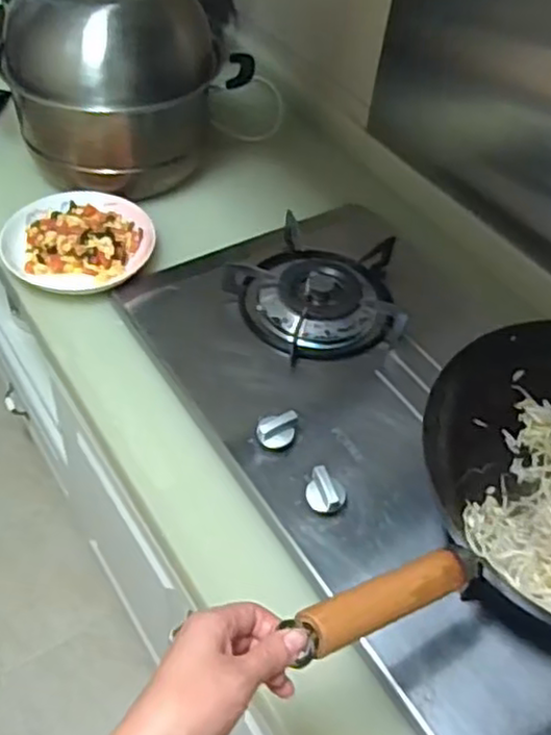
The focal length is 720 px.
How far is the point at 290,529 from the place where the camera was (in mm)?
726

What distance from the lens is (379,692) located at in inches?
24.50

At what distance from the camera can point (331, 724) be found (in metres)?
0.612

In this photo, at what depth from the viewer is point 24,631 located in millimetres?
1409

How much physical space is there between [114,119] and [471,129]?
503mm

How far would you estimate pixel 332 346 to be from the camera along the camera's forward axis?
880 mm

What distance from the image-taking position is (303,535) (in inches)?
28.37

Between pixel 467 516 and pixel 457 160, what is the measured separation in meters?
0.607

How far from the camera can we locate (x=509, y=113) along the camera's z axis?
102.5 cm

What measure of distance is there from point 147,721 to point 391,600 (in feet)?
0.615

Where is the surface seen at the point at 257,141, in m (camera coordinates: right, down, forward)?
(-0.032, -0.385, 1.236)

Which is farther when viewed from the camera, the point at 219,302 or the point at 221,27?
the point at 221,27

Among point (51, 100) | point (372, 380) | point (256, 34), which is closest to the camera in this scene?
point (372, 380)

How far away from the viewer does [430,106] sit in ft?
3.489

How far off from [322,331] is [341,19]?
62.0 cm

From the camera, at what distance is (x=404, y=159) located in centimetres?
111.2

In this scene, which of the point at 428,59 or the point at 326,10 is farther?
the point at 326,10

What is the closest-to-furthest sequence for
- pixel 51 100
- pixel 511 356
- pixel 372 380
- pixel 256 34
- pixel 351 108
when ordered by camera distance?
pixel 511 356, pixel 372 380, pixel 51 100, pixel 351 108, pixel 256 34

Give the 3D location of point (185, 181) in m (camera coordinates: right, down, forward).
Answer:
(-0.138, -0.283, 1.099)

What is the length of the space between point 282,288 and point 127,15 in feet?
1.334

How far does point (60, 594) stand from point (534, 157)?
1.178 metres

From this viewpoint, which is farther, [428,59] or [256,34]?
[256,34]

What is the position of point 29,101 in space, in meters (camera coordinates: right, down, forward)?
(-0.342, -0.369, 0.991)
